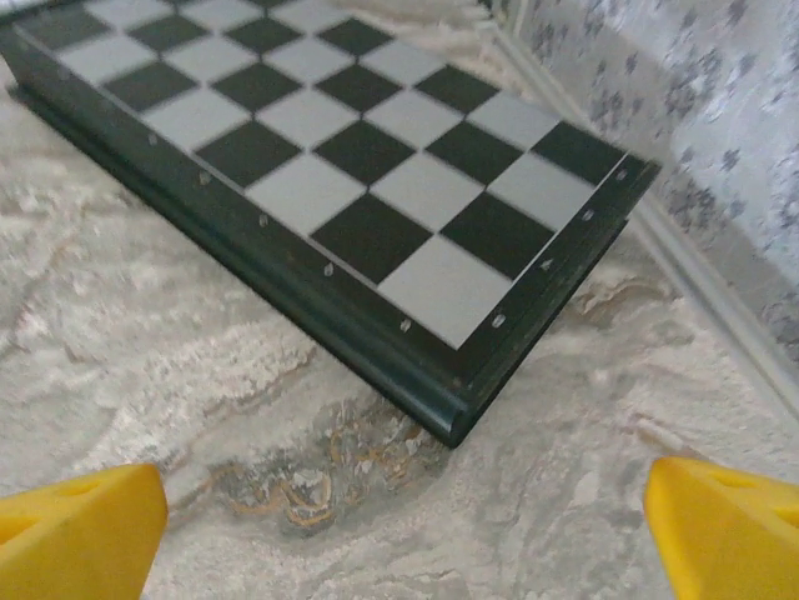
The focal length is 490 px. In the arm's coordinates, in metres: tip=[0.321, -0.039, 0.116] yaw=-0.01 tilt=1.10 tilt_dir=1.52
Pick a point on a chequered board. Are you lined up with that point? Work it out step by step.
Chequered board: pixel (279, 94)
Spot straight below the gripper: (388, 572)
Error right in the picture ~ -0.062 m
Error up in the picture ~ 0.223 m
Picture right, in the arm's axes = (cos(yaw), sin(yaw)) = (cos(-0.01), sin(-0.01)) = (1.000, -0.010)
Picture up, in the arm's axes = (-sin(yaw), cos(yaw)) = (0.010, 1.000)
Move = error right * picture right + error up * picture up = -0.062 * (1.000, -0.010) + 0.223 * (0.010, 1.000) = (-0.060, 0.224) m
Goal = tip + move = (0.321, -0.039) + (-0.060, 0.224) = (0.261, 0.185) m
Length of the move = sqrt((-0.060)**2 + 0.224**2) = 0.232 m
Lined up (within 0.02 m)? 0.232 >= 0.02, so no
